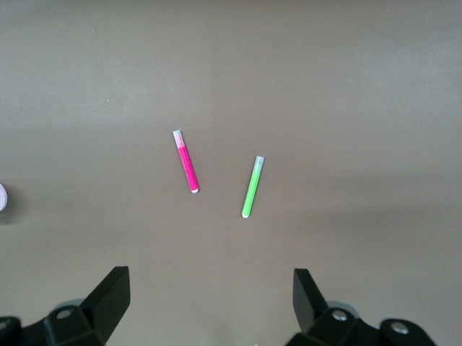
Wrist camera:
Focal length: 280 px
Question: Picture this frame reflected across its horizontal center line. On which side of the pink pen located at (x=177, y=133), right or left, does the green pen located at (x=258, y=161) land?
Answer: right

Question: If this image were mirrored top-to-bottom, would the pink pen located at (x=177, y=133) then be to the right or left of the green pen located at (x=258, y=161)?
Answer: left

